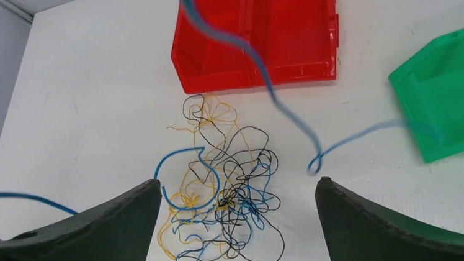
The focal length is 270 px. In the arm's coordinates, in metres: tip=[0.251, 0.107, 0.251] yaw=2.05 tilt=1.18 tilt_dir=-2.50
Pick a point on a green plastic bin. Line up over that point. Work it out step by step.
Green plastic bin: pixel (447, 82)
Where the gripper would land: (300, 204)
Gap right in the picture ≈ 0.196 m
Gap up in the picture ≈ 0.145 m
Picture right, in the arm's axes = (cos(yaw), sin(yaw)) = (cos(2.05), sin(2.05)) = (-0.461, 0.887)
Picture up, in the arm's axes = (-sin(yaw), cos(yaw)) = (-0.887, -0.461)
Move = gap right · picture right + gap up · picture up = 0.196 · (-0.461, 0.887) + 0.145 · (-0.887, -0.461) = (-0.219, 0.107) m
Target = tip + move = (0.251, 0.107) + (-0.219, 0.107) = (0.032, 0.214) m
Distance to move = √((-0.219)² + 0.107²) = 0.244 m
Lined up already (within 0.02 m)? 0.244 ≥ 0.02, so no
